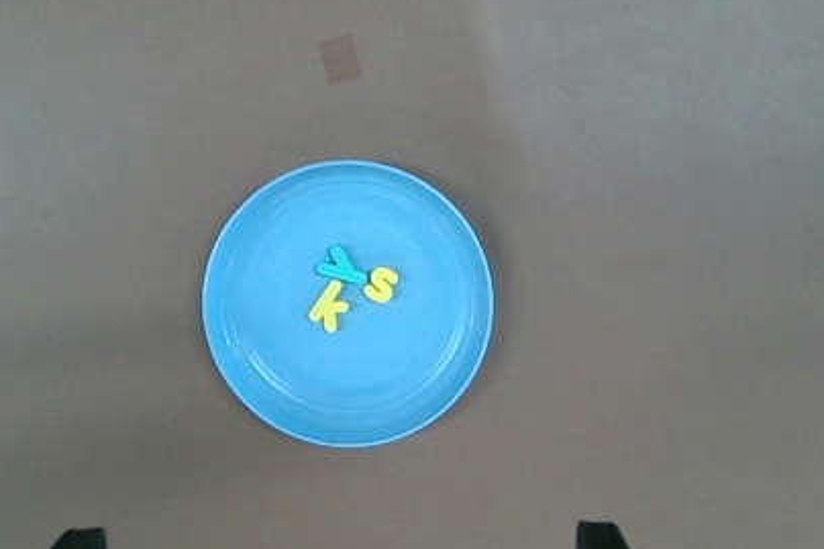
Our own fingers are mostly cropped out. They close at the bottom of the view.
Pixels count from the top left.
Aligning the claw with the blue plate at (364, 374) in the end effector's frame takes 1.3 cm to the left and 6.6 cm down.
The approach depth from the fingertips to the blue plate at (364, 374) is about 39.1 cm.
